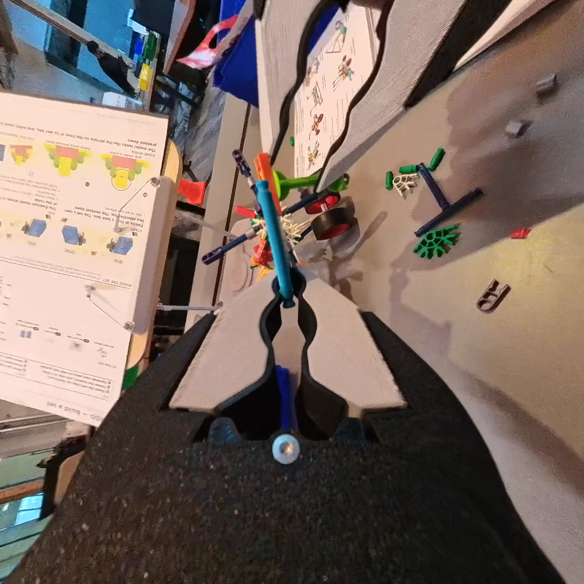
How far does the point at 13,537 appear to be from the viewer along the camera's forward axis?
14.473ft

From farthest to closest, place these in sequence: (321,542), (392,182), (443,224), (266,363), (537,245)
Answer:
(392,182)
(443,224)
(537,245)
(266,363)
(321,542)

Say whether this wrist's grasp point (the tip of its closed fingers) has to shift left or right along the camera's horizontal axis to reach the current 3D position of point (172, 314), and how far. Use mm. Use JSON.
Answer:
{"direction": "left", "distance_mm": 706}

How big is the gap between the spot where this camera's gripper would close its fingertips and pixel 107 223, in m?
0.328

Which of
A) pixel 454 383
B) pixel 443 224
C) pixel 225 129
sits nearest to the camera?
pixel 454 383

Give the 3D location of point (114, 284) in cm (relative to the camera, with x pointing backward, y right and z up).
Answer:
(-34.0, -24.6, 1.0)

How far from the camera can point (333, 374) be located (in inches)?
2.80

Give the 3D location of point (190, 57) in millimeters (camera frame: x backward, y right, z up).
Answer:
(-427, -176, 409)

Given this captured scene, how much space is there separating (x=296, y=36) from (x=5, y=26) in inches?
322.91

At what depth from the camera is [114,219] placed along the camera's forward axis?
33.9 centimetres

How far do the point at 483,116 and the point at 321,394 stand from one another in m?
0.261

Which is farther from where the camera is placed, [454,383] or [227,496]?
[454,383]

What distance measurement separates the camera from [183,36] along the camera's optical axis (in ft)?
6.153

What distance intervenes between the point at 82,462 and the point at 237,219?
514 mm

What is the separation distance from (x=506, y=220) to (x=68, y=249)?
0.500 metres

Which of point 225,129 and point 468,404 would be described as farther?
point 225,129

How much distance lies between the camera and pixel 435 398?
0.214 feet

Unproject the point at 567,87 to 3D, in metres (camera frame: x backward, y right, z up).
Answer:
(-0.164, 0.184, 0.137)

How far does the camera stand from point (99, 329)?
343 millimetres

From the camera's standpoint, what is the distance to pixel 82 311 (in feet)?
1.131

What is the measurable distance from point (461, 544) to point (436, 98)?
1.027ft

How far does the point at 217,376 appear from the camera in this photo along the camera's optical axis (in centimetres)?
7.1

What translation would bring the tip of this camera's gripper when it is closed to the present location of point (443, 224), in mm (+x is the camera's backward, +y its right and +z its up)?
(-61, 131, 43)

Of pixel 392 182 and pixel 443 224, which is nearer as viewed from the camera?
pixel 443 224

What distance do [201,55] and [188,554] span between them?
0.608 meters

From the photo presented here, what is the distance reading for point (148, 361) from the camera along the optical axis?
172.6 cm

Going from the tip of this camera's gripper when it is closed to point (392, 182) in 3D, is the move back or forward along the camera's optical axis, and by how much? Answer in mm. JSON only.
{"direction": "forward", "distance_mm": 100}
